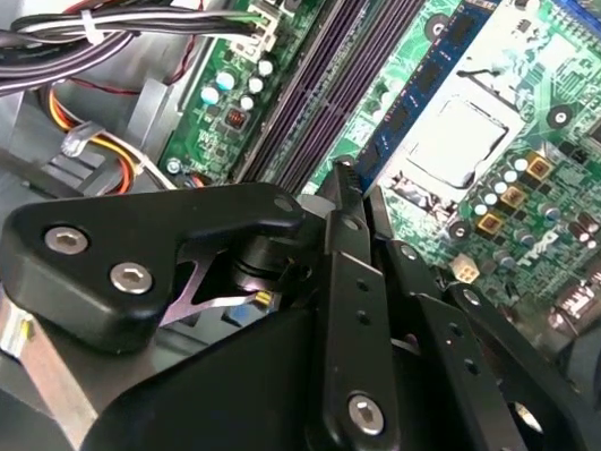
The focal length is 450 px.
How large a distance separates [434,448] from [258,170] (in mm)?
166

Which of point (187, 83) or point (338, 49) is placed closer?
point (338, 49)

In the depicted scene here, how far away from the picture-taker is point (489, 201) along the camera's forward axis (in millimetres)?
223

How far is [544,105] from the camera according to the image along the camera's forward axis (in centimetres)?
20.6

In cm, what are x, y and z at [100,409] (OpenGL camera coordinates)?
(-2.8, -2.6, -6.3)

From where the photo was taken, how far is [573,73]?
19.8 cm

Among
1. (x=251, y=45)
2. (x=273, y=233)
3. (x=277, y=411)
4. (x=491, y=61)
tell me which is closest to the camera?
(x=277, y=411)

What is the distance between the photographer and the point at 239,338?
0.077 metres

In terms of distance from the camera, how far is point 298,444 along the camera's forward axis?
0.063 meters

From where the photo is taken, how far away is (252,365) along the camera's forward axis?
7.2 cm

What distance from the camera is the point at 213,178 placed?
0.228 metres

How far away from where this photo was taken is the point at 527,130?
213 millimetres

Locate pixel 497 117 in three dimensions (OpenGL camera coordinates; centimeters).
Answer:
(9.2, 5.0, -20.4)

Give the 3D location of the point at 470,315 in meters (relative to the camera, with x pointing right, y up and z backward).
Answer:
(0.042, -0.022, -0.109)

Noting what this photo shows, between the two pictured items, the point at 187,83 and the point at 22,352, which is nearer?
the point at 22,352

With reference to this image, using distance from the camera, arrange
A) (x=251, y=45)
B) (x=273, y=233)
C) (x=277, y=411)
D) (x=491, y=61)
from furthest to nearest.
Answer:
1. (x=491, y=61)
2. (x=251, y=45)
3. (x=273, y=233)
4. (x=277, y=411)

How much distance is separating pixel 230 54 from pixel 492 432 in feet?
0.581

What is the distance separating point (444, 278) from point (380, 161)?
12.4cm

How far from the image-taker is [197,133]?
21.7cm

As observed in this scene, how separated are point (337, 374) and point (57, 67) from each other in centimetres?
14.0

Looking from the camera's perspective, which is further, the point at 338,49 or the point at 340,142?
the point at 340,142

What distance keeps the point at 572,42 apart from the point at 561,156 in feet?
0.180
